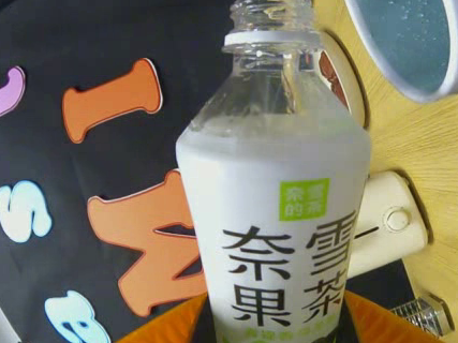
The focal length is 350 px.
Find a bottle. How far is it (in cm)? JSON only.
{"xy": [274, 147], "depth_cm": 8.2}
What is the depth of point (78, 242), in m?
0.695
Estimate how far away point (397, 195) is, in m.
0.386
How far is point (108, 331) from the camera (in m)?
0.672
